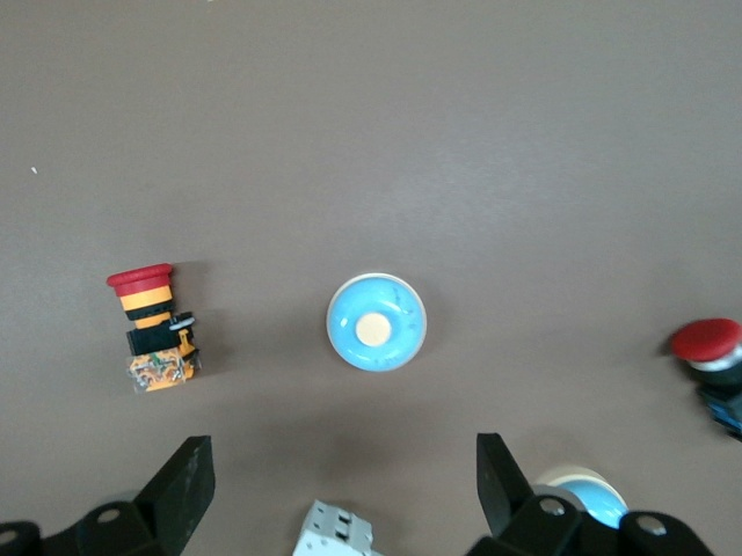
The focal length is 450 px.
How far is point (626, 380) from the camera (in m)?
0.297
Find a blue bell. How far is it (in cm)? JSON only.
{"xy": [377, 323], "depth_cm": 26.4}
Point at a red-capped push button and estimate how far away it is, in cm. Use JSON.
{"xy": [154, 328], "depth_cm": 27.8}
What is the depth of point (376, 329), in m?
0.264
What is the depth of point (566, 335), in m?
0.297
